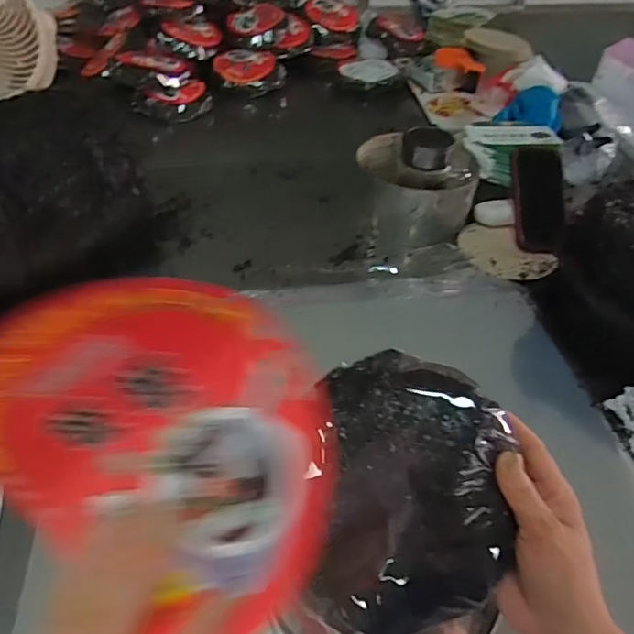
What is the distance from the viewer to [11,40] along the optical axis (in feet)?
2.707

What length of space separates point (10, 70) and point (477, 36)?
1.040 meters

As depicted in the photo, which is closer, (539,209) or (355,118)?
(539,209)

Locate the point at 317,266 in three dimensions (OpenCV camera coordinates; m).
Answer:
(0.001, -0.073, 0.738)

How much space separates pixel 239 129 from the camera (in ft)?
3.958

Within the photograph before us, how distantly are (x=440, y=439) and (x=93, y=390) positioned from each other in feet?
0.667

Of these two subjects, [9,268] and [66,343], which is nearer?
[66,343]

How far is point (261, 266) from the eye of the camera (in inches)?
28.98

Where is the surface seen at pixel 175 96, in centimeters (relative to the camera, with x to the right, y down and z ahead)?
(-29.4, -45.7, 106.8)

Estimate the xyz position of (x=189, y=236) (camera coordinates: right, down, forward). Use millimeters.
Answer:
(-191, -120, 768)

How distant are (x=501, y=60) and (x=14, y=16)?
1027 millimetres

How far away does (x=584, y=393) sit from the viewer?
564 mm

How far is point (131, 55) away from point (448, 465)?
110.7 cm

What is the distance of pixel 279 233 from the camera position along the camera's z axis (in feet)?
2.640

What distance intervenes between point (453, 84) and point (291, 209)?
2.112ft

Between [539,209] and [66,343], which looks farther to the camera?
[539,209]

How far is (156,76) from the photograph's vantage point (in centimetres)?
106.2

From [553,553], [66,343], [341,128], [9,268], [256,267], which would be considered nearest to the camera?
[66,343]

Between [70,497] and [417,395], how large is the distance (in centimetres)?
19.9

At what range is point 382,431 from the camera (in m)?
0.319

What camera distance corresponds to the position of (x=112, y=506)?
202mm

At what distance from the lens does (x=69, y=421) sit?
0.192 meters

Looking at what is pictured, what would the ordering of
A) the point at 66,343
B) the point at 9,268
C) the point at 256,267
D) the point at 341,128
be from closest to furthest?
the point at 66,343, the point at 9,268, the point at 256,267, the point at 341,128
